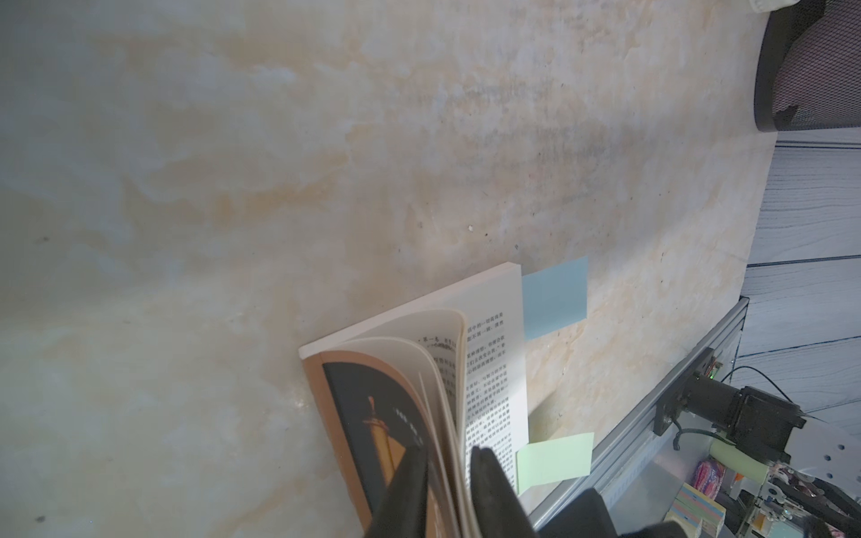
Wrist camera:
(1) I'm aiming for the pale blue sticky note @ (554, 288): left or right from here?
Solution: right
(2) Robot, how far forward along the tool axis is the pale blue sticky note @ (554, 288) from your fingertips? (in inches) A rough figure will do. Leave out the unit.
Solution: 6
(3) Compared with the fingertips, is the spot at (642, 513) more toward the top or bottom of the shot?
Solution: bottom
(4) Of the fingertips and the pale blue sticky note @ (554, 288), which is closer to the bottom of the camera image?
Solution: the fingertips
